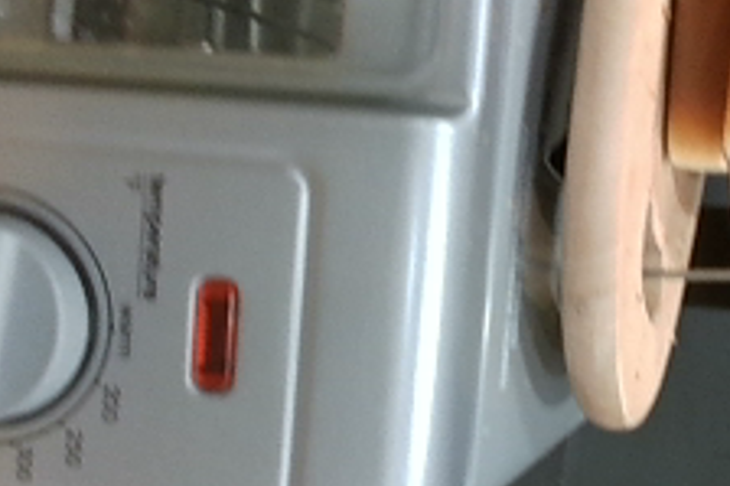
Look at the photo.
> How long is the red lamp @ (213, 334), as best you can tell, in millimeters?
Roughly 19 millimeters at its longest.
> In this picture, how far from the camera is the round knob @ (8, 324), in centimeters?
Its depth is about 15.7 centimeters.
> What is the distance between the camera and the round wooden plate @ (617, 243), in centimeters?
Approximately 17.4 centimeters.
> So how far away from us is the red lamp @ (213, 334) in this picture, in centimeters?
The red lamp @ (213, 334) sits about 16.3 centimeters away.
